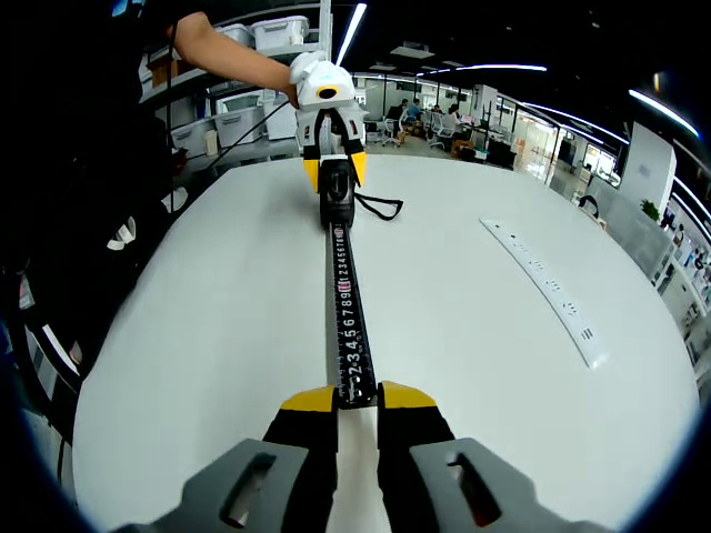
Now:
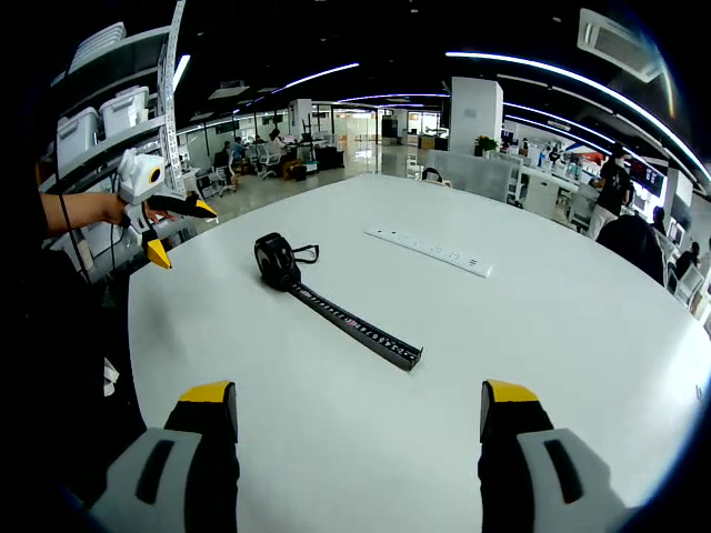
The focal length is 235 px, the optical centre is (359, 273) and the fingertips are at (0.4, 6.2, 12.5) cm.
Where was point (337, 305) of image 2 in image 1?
[353, 262]
